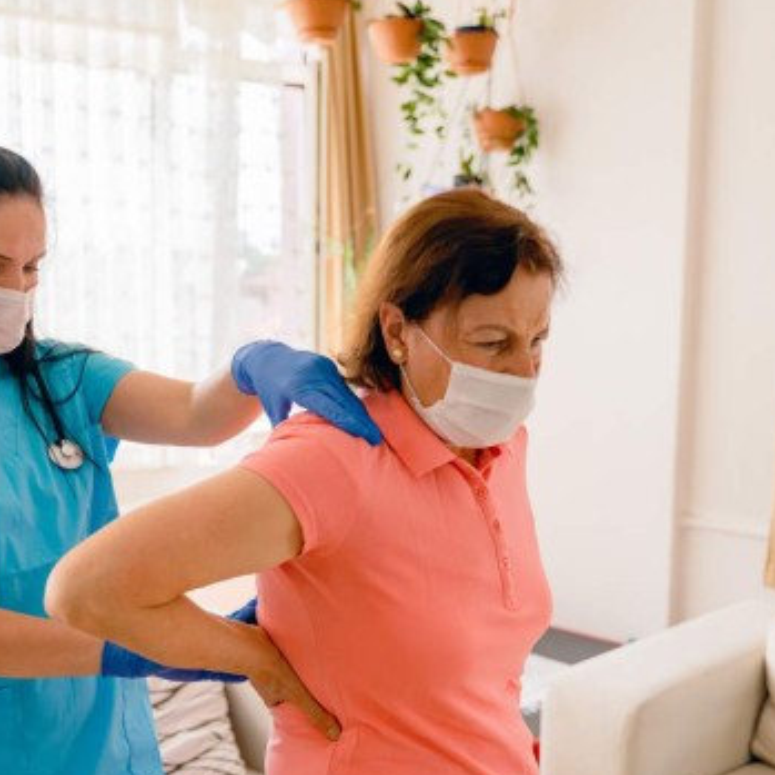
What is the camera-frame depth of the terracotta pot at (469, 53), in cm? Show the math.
Edge pixels: (473, 24), (473, 76)
Physical size across the line of sight ≈ 15.0 cm
Size in pixels = 76 - 24 = 52 px
Focal length ≈ 1140 px
Depth = focal length * physical size / size in pixels = 1140 * 15.0 / 52 = 328.8 cm
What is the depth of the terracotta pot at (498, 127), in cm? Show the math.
Edge pixels: (473, 127), (524, 127)
Physical size across the line of sight ≈ 15.0 cm
Size in pixels = 524 - 473 = 51 px
Depth = focal length * physical size / size in pixels = 1140 * 15.0 / 51 = 335.3 cm
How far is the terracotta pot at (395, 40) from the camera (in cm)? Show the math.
Edge pixels: (368, 28), (423, 28)
Physical size across the line of sight ≈ 16.4 cm
Size in pixels = 423 - 368 = 55 px
Depth = focal length * physical size / size in pixels = 1140 * 16.4 / 55 = 339.9 cm
